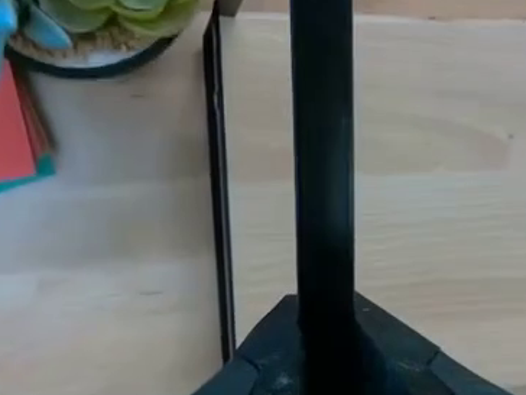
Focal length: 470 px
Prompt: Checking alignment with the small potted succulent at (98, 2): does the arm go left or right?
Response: Left

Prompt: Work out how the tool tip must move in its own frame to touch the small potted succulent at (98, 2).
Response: 2.8 inches to the left, then 2.9 inches up, then 3.3 inches forward

